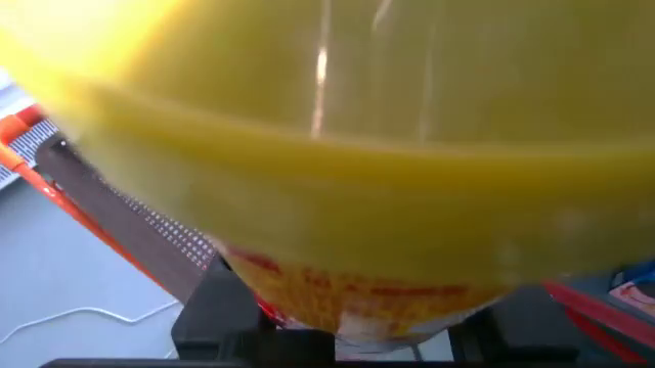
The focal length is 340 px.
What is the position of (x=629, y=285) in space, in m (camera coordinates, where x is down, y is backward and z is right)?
(0.200, -0.670, 0.607)

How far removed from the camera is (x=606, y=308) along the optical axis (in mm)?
736

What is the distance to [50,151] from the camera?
1.661 ft

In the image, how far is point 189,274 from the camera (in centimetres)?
48.1

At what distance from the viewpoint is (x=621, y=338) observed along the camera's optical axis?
78.1cm

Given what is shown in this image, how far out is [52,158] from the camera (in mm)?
501

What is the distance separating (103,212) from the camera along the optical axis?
487 millimetres

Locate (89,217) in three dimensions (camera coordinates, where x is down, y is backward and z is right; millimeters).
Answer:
(44, -472, -330)

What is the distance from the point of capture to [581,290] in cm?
73.7

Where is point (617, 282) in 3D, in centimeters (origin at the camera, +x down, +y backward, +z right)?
(19.6, -67.9, 59.1)

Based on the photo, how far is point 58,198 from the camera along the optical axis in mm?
478

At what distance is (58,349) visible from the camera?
1.210 m
